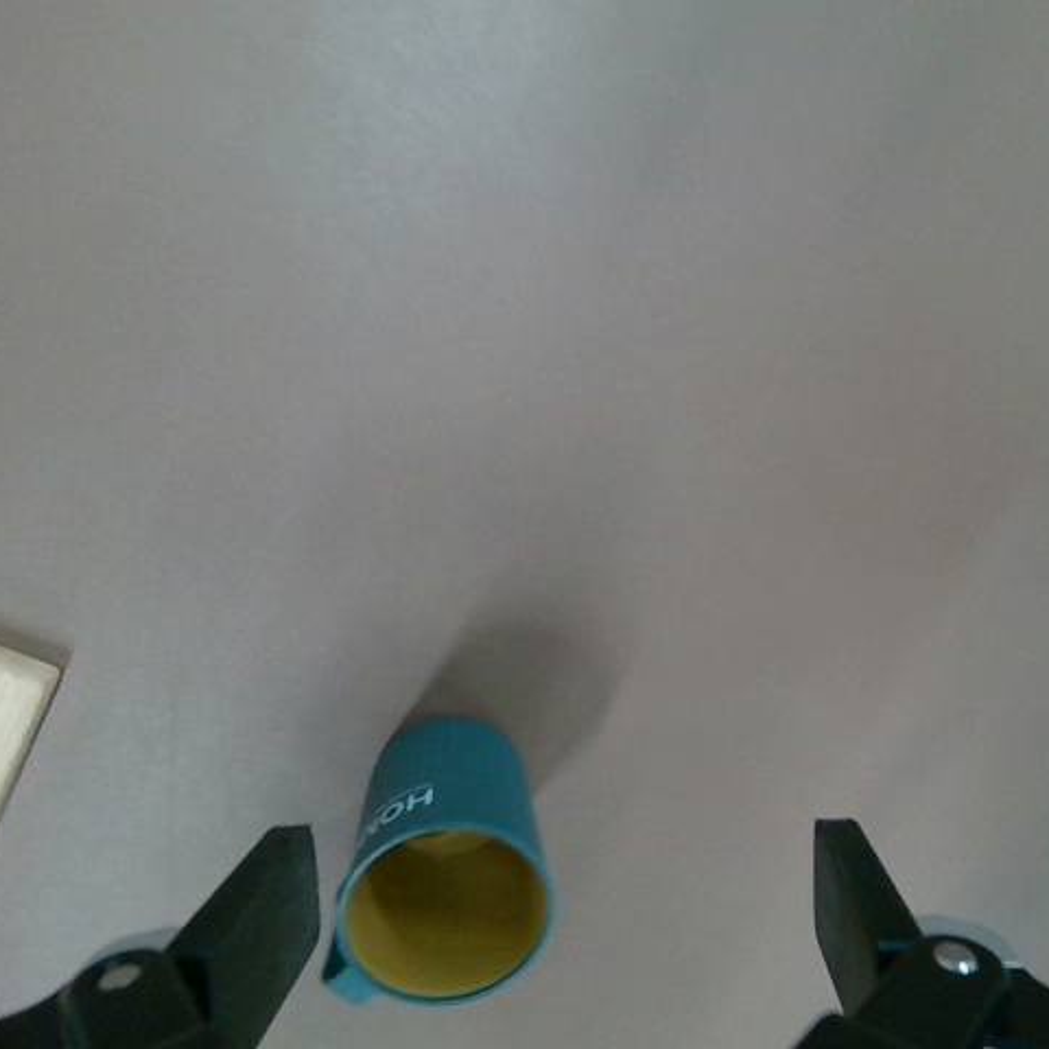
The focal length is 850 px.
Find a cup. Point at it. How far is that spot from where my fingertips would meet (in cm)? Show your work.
Where the fingertips would meet: pixel (566, 836), depth ≈ 16.4 cm
Cup: pixel (442, 864), depth ≈ 38.9 cm
Ahead = object depth − fingertip depth = 38.9 − 16.4 = 22.5 cm
Right of the fingertips ≈ -7.2 cm
Down from the fingertips ≈ 9.6 cm
Distance = √(ahead² + right² + down²) = √(22.5² + (-7.2)² + 9.6²) = 25.5 cm
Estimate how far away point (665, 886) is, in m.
0.446
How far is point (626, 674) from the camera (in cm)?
41.2
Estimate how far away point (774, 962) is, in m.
0.471
